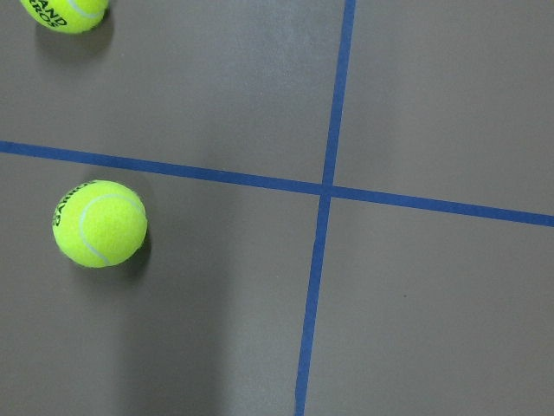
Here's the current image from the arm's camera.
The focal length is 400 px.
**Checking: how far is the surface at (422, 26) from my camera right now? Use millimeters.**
370

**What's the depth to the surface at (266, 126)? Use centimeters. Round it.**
36

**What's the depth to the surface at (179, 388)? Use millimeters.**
350

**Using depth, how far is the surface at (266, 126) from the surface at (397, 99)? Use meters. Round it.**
0.12

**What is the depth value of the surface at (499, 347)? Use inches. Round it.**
14

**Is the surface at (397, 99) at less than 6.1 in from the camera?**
no

